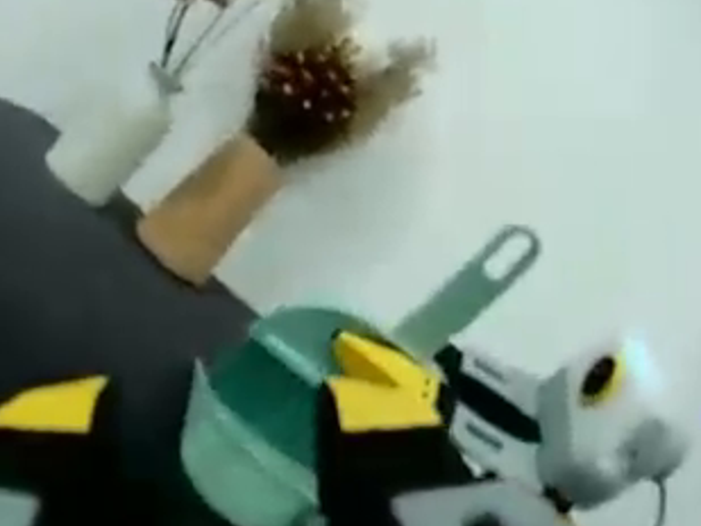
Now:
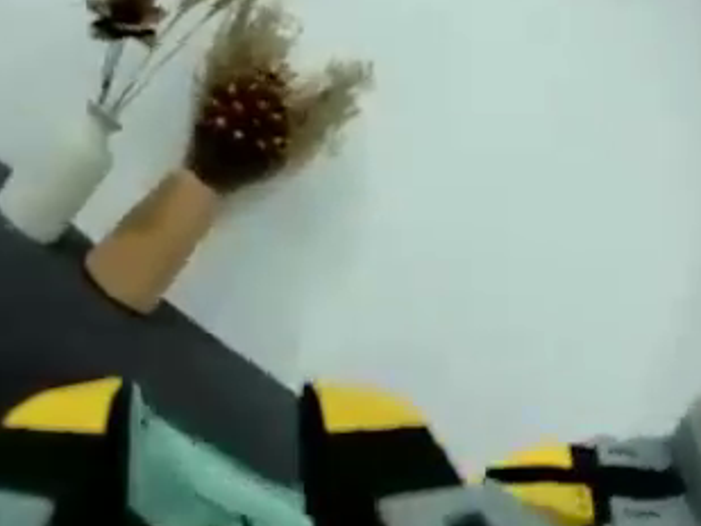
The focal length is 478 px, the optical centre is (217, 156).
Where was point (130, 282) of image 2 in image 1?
[183, 251]
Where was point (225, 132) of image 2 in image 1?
[293, 101]
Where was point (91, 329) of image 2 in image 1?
[141, 298]
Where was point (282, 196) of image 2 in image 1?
[343, 170]
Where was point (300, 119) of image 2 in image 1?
[365, 94]
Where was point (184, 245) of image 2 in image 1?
[242, 216]
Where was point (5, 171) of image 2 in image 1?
[55, 131]
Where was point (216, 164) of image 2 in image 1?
[278, 134]
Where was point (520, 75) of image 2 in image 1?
[580, 67]
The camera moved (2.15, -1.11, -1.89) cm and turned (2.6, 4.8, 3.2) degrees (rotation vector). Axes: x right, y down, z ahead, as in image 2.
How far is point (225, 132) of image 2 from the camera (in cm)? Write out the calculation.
In image 1: (293, 101)
Lens distortion: small
Without the rotation = (293, 101) rotated by (-2.6, -4.8, -3.2) degrees = (250, 120)
Shift in x = 250 − 225 = 25 px
Pixels from centre = 250 − 217 = 33 px
Depth = (focal length × move right − pixels from centre × move ahead) ÷ shift = (478 × 2.15 − 33 × (-1.89)) ÷ 25 = (1027.7 − (-62.37)) ÷ 25 = 1090.07 ÷ 25 = 43.6 cm
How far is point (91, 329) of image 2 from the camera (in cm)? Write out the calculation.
In image 1: (141, 298)
Lens distortion: too large to triangulate
Estimated depth ≈ 33.5 cm
